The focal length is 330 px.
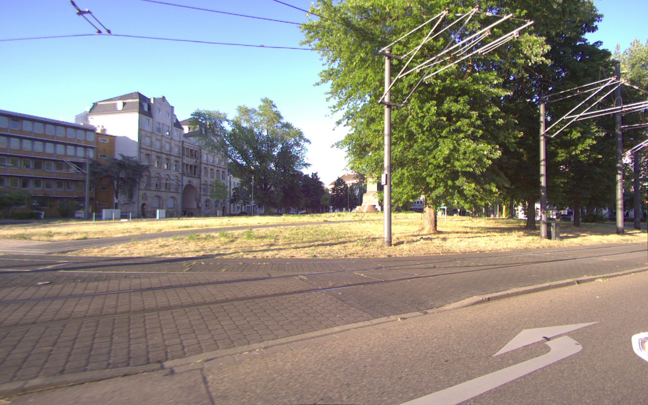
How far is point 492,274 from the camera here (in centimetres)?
740

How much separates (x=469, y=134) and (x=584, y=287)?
34.6 feet

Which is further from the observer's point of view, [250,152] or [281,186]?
[281,186]

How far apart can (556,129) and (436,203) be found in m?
12.0

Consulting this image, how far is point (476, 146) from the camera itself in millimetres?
12418

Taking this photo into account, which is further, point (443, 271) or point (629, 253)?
point (629, 253)

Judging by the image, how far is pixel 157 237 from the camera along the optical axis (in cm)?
1337

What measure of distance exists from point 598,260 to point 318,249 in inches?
337

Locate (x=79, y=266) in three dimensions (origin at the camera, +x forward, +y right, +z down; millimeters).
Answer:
(7807, -5811, 1392)

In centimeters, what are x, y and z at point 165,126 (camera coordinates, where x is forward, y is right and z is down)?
(7425, -3598, -1677)

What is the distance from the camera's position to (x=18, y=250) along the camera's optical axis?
10.5m

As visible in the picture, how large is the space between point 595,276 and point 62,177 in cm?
7480

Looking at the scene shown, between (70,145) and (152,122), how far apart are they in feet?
49.2

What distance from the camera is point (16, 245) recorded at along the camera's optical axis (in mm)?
11417

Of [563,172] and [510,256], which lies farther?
[563,172]

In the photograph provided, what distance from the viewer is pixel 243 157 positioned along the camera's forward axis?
5869 centimetres

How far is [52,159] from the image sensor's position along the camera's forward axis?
192ft

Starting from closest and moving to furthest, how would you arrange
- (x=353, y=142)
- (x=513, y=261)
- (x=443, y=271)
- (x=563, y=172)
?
(x=443, y=271)
(x=513, y=261)
(x=353, y=142)
(x=563, y=172)

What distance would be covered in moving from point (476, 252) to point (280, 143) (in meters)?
55.7

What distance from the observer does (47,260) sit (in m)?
8.73

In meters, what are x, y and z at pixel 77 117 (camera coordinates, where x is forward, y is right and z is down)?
(71.16, -53.31, -17.97)

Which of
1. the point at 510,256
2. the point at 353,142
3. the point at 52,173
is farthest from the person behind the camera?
the point at 52,173

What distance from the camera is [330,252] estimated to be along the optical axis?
10.3 m
